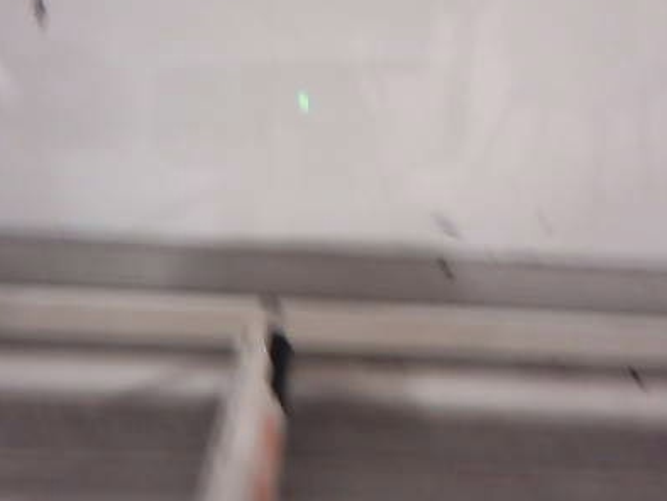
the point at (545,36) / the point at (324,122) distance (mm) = 58
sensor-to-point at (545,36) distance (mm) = 186
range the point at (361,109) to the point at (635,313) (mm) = 99
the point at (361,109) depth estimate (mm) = 195
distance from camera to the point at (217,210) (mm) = 210
